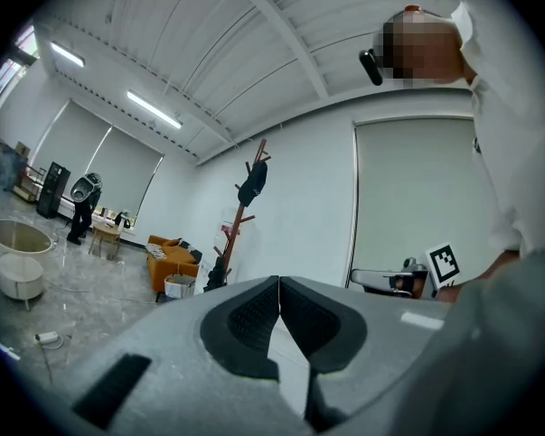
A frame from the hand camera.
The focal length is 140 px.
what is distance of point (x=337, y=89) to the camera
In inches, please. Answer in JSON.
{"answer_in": 45}
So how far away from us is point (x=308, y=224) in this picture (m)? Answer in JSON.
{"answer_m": 1.10}
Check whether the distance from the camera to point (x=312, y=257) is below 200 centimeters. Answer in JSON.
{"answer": true}
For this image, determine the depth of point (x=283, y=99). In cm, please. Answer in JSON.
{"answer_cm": 153}
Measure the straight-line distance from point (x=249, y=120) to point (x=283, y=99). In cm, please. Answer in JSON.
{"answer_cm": 76}
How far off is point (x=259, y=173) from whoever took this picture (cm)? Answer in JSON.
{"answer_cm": 75}
